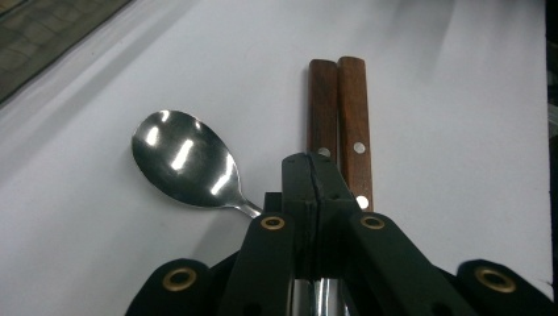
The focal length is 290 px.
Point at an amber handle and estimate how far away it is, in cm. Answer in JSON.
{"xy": [353, 100], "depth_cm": 15.0}
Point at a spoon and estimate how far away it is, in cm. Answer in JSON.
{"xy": [183, 157], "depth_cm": 12.0}
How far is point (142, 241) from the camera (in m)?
0.117
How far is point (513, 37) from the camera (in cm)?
21.3
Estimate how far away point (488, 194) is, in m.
0.151
